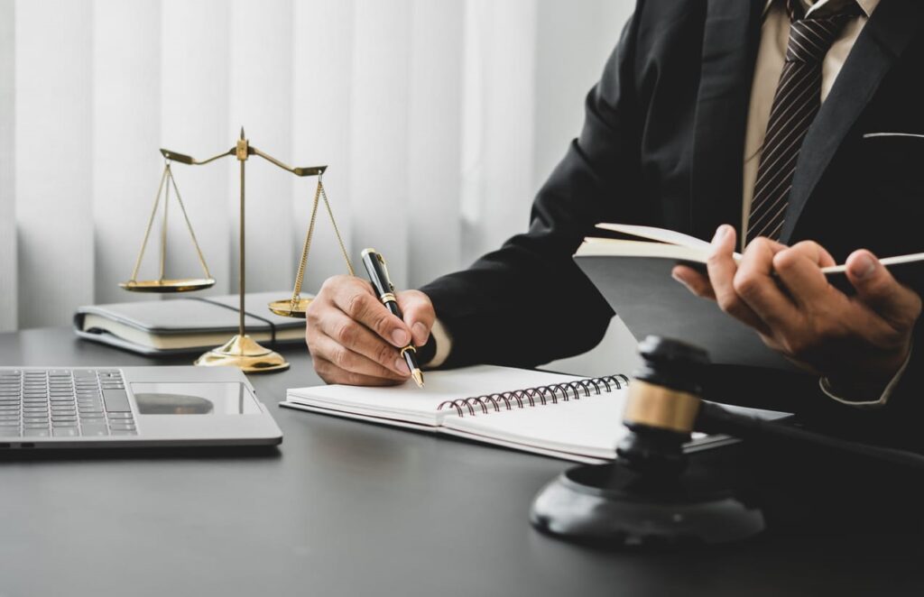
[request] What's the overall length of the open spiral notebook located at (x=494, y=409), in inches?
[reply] About 13 inches.
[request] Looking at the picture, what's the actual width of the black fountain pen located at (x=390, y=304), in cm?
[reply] Probably around 1 centimetre.
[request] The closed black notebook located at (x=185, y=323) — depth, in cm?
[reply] It's roughly 157 centimetres from the lens.
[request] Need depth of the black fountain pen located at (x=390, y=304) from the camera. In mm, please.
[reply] Estimated at 1379 millimetres.
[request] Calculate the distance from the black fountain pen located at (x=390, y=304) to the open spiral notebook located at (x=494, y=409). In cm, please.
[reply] My estimate is 20 centimetres.
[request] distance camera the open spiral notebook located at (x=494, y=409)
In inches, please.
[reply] The camera is 48 inches from the open spiral notebook located at (x=494, y=409).
